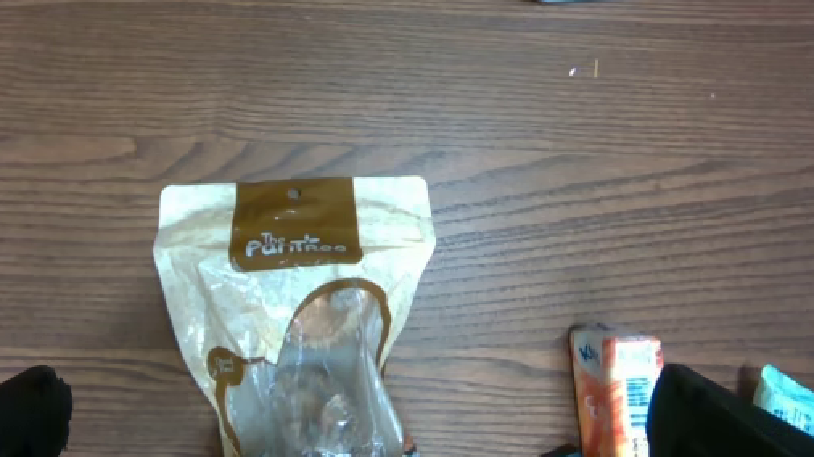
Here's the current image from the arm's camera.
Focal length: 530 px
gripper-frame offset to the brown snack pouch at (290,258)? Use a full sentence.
The TCP reaches the brown snack pouch at (290,258) after a tool-frame translation of 1.1in left, 2.8in down and 6.5in forward.
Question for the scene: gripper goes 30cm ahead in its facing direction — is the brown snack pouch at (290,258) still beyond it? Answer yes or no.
no
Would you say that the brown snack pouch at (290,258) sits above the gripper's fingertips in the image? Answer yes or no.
Yes.
